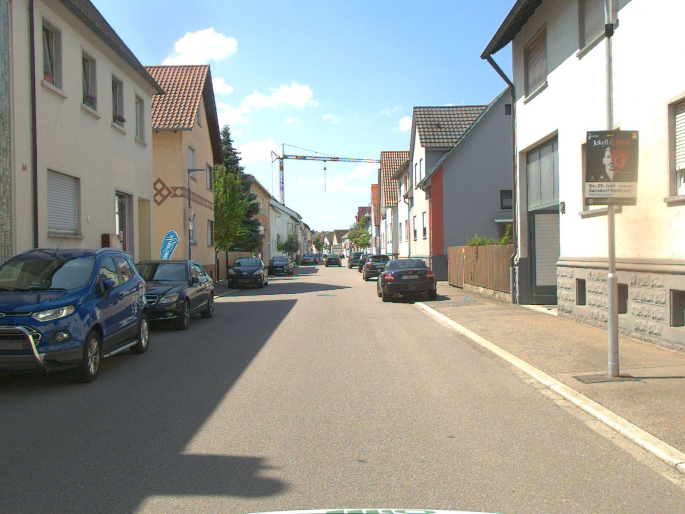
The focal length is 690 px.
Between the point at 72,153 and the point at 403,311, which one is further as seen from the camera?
the point at 403,311

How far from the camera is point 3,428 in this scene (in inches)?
261

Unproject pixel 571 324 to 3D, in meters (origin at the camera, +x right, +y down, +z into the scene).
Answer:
(4.51, 1.26, 13.61)

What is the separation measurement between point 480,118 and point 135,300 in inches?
1074

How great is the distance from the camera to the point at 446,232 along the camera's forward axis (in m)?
35.3

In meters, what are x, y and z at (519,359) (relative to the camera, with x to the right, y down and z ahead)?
(2.52, 1.40, 9.85)

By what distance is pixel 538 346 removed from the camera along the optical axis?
1096 centimetres

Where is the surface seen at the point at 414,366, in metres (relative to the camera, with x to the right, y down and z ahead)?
(0.98, 1.43, 9.47)

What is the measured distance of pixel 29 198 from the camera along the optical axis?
46.2ft

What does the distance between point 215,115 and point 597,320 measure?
87.4 feet

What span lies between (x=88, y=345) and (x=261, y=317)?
8837mm

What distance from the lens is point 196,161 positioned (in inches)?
1269

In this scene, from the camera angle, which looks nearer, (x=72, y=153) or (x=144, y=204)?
(x=72, y=153)

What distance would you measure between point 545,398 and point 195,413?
12.1ft

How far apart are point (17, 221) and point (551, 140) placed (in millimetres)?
12101

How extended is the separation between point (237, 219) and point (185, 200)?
597 inches

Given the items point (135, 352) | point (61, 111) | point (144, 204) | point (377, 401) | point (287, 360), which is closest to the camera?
point (377, 401)

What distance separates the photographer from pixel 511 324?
14076 millimetres

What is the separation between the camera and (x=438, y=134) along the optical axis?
37792 millimetres

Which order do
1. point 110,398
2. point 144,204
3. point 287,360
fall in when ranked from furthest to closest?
point 144,204 → point 287,360 → point 110,398

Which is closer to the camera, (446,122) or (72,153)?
(72,153)

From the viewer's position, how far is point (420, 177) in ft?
129

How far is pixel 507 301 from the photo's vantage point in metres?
20.0
